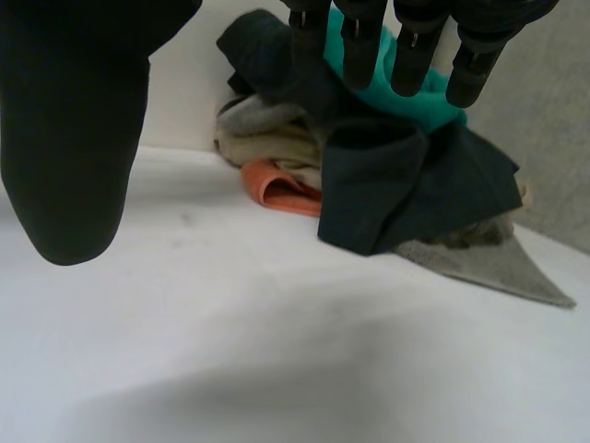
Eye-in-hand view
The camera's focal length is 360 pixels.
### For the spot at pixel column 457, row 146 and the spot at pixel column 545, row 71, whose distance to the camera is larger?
The spot at pixel column 545, row 71

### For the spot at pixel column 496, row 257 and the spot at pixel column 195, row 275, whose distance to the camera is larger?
The spot at pixel column 496, row 257

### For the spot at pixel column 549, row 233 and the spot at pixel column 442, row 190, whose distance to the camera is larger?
The spot at pixel column 549, row 233

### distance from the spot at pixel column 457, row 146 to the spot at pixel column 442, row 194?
Around 0.058 m

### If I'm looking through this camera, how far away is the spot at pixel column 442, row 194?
Around 0.333 m

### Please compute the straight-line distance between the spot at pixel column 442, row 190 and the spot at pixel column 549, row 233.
Around 0.379 m

